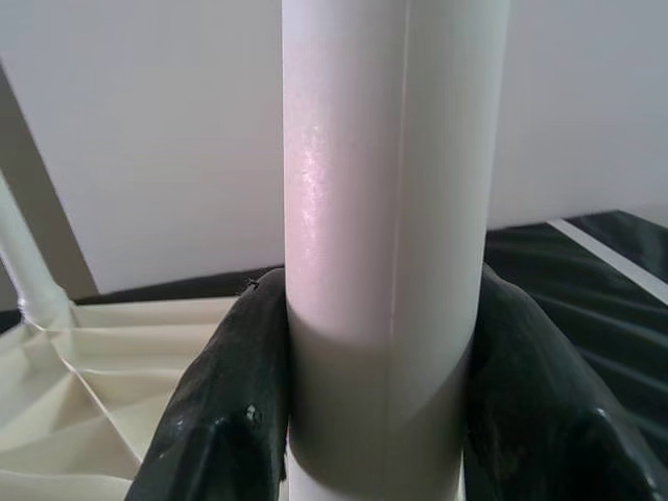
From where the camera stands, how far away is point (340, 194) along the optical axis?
0.062 metres

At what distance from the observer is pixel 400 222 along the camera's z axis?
0.197ft

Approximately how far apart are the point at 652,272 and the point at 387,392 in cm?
48.6

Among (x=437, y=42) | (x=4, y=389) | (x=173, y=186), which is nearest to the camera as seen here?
(x=437, y=42)

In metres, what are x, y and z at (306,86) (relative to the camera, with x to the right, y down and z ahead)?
(-0.004, -0.024, 0.063)

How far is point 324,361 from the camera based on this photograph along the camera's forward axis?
67 millimetres

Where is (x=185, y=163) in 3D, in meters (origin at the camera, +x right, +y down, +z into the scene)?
(-0.193, -0.104, 0.546)

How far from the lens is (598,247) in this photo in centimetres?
49.2

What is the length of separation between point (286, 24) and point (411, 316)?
0.158 feet

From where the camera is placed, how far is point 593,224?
1.738ft

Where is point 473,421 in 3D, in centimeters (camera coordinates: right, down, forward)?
(2.2, 2.9, 6.8)

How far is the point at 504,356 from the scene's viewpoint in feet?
0.203

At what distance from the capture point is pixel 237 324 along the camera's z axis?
6.8 cm

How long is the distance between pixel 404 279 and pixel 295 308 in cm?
2.0

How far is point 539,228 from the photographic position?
54.2cm

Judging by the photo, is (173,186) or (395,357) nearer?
(395,357)

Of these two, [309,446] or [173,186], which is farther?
[173,186]

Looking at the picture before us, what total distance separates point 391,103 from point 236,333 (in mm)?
41

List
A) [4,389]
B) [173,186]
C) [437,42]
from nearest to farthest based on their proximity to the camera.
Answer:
[437,42]
[4,389]
[173,186]

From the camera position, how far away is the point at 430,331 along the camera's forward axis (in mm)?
63

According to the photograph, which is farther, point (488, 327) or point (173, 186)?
point (173, 186)

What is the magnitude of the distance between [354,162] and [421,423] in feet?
0.138
